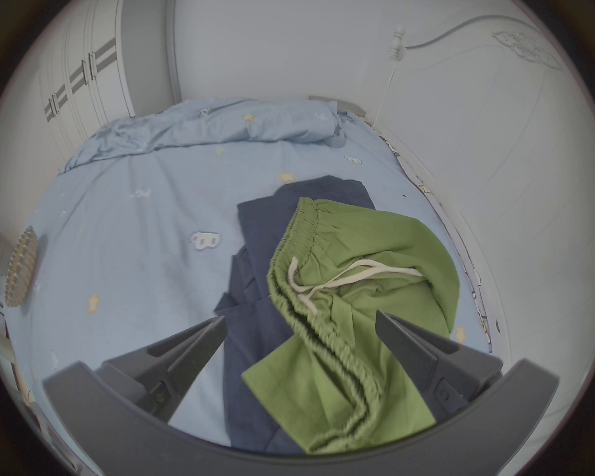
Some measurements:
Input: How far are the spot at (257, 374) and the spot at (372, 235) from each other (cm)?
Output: 19.8 cm or so.
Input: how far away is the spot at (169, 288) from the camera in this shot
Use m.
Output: Looks like 0.174 m.
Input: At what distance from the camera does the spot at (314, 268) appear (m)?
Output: Somewhere near 0.167 m.
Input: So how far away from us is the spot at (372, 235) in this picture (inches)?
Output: Around 7.5 in.
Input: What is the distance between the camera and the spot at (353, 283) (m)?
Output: Around 0.160 m.
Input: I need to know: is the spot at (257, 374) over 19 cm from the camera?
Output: No
